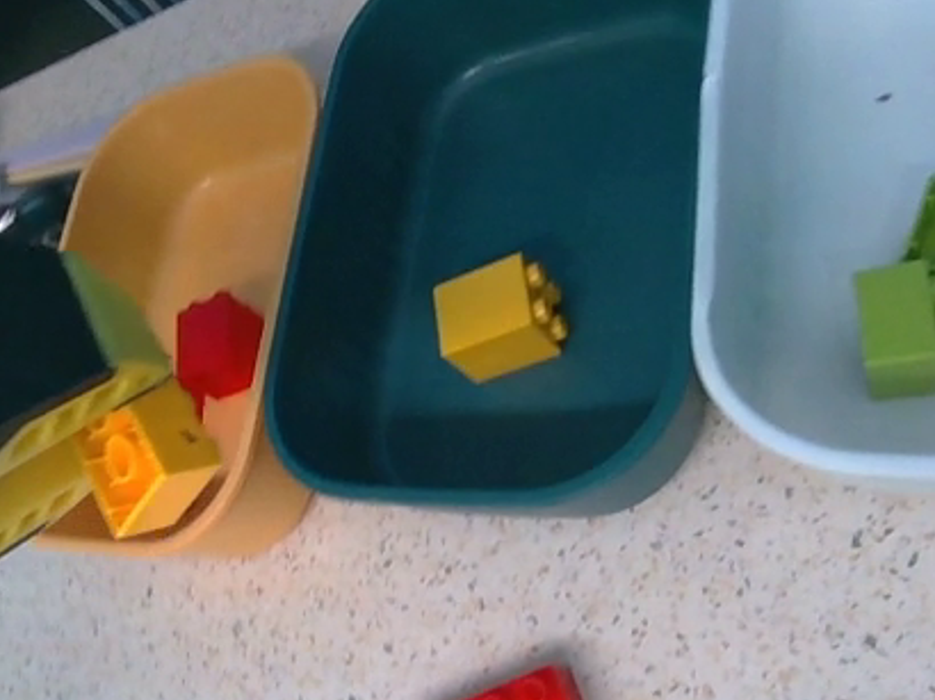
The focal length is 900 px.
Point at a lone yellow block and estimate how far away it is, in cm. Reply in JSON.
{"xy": [498, 318], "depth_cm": 34.3}
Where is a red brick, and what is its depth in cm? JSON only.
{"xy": [217, 343], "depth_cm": 42.8}
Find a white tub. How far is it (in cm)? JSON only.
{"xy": [840, 92], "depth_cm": 32.2}
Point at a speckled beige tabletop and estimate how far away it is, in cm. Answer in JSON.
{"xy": [885, 616], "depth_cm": 27.0}
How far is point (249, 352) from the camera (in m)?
0.440
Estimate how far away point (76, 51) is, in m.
0.675
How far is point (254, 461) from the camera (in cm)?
35.7
